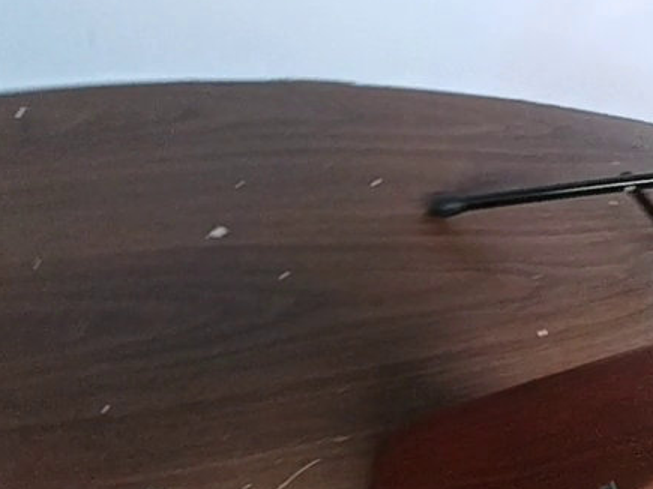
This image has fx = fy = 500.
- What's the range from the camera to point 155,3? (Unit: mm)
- 377 millimeters
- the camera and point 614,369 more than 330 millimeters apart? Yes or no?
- no
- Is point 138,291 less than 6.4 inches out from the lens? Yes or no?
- no
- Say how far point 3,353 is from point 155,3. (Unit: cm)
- 29.4 centimeters
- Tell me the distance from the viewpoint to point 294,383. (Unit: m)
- 0.293 meters
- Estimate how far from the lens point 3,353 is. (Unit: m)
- 0.257 meters
